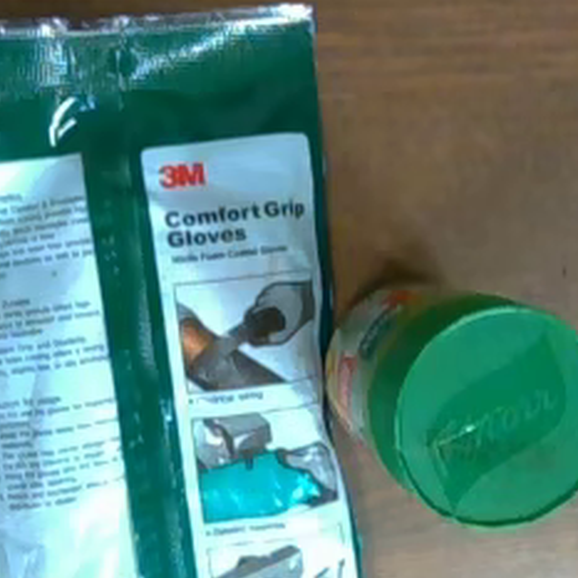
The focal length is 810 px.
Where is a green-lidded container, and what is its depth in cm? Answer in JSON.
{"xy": [467, 388], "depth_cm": 22.5}
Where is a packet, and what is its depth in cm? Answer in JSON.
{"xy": [115, 137], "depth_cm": 27.2}
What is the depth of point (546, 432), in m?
0.231
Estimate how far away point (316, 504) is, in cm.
29.4
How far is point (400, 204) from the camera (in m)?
0.304
